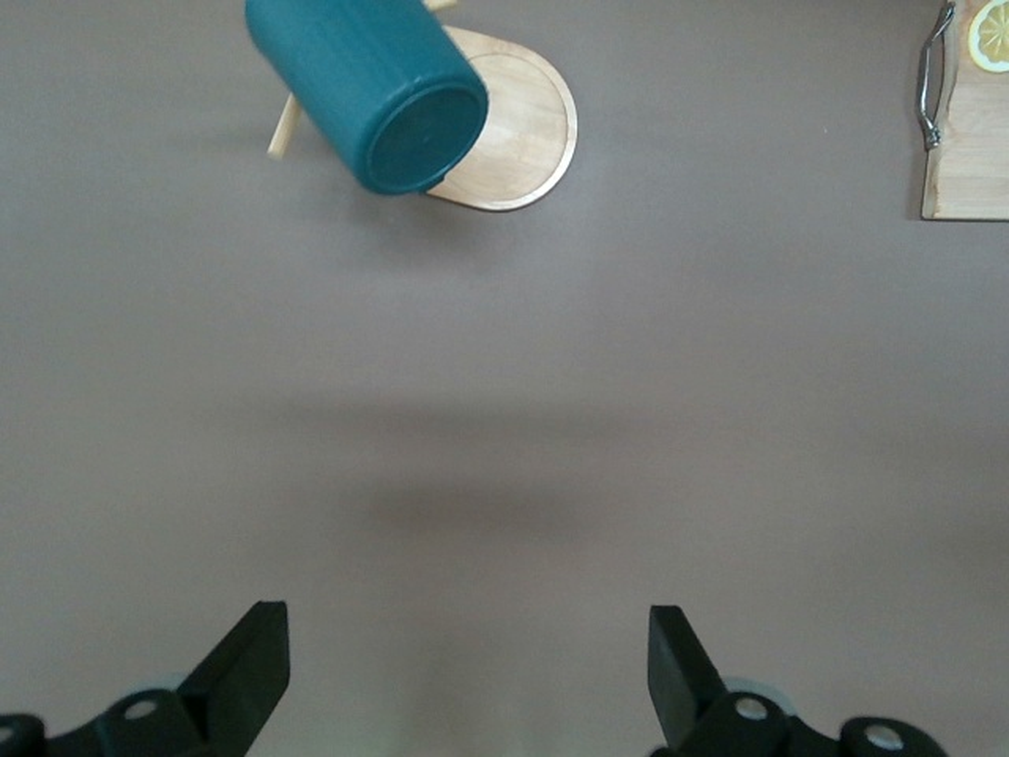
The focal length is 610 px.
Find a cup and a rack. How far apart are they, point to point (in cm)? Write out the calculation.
Cup: pixel (379, 87), depth ≈ 25.9 cm
Rack: pixel (528, 134), depth ≈ 51.9 cm
Difference in the image plane ≈ 11.2 cm
Depth difference = 51.9 - 25.9 = 26.0 cm
Straight-line distance = sqrt(difference in the image plane^2 + depth difference^2) = sqrt(11.2^2 + 26.0^2) = 28.3 cm
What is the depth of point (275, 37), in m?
0.278
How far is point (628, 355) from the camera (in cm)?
56.7
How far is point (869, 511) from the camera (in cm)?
60.8
